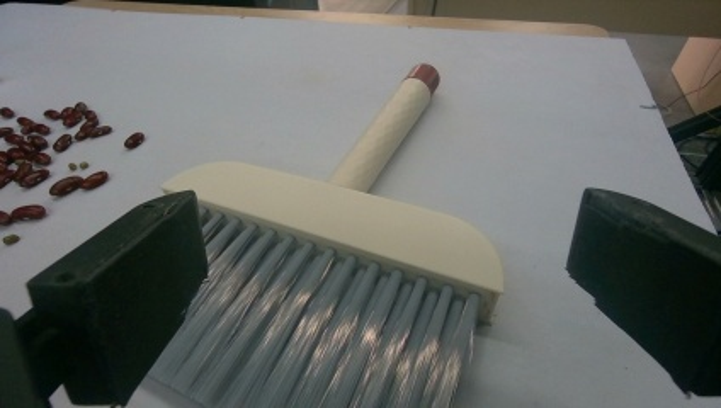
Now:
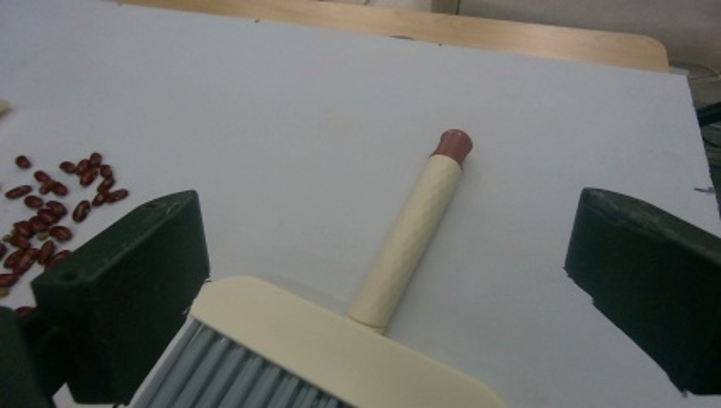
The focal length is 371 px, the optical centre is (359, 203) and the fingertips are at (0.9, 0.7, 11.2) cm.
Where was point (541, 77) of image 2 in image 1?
[500, 43]
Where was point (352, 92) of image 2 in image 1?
[330, 56]
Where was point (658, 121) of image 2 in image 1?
[605, 67]
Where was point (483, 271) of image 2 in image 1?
[454, 165]
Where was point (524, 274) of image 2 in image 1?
[493, 167]
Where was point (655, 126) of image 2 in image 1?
[602, 70]
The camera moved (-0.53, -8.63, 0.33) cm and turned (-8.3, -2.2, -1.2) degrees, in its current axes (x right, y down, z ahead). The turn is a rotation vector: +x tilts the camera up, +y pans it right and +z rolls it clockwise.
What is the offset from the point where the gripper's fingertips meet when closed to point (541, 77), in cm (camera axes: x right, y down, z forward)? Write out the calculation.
Same point in image 1: (500, 43)
Lens distortion: small
Corrected for the turn = (500, 43) rotated by (8.3, 2.2, 1.2) degrees = (533, -25)
Parallax in y = -25 - 77 = -102 px
Pixels from centre = -25 - 203 = -228 px
Depth = (focal length × move down - pixels from centre × move ahead) / parallax = (371 × (-8.63) - (-228) × 0.33) / (-102) = (-3201.73 - (-75.24)) / (-102) = -3126.49 / (-102) = 30.7 cm
Right of the camera = (x - centre x) × depth / focal length = (541 - 359) × 30.7 / 371 = 15.1 cm
Down from the camera = (y - centre y) × depth / focal length = (77 - 203) × 30.7 / 371 = -10.4 cm
From the fingertips = (right, down, depth) - fingertips = (15.1, -10.4, 30.7) - (0.9, 0.7, 11.2) = (14.2, -11.1, 19.5) cm
Is that point where the fingertips would close? no
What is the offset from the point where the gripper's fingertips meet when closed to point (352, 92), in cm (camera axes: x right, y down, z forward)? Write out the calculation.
Same point in image 1: (330, 56)
Lens distortion: small
Corrected for the turn = (330, 56) rotated by (8.3, 2.2, 1.2) degrees = (347, -11)
Parallax in y = -11 - 92 = -103 px
Pixels from centre = -11 - 203 = -214 px
Depth = (focal length × move down - pixels from centre × move ahead) / parallax = (371 × (-8.63) - (-214) × 0.33) / (-103) = (-3201.73 - (-70.62)) / (-103) = -3131.11 / (-103) = 30.4 cm
Right of the camera = (x - centre x) × depth / focal length = (352 - 359) × 30.4 / 371 = -0.6 cm
Down from the camera = (y - centre y) × depth / focal length = (92 - 203) × 30.4 / 371 = -9.1 cm
From the fingertips = (right, down, depth) - fingertips = (-0.6, -9.1, 30.4) - (0.9, 0.7, 11.2) = (-1.5, -9.8, 19.2) cm
Is that point where the fingertips would close? no
